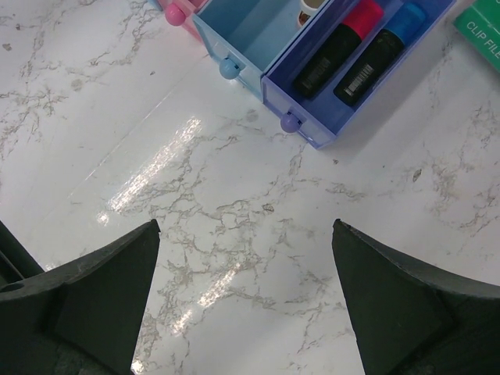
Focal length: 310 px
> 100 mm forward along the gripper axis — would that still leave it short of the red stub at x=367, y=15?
Yep
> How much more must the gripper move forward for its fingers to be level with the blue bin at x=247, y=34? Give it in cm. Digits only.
23.8
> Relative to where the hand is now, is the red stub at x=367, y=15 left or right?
right
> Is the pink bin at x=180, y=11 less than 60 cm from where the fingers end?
Yep
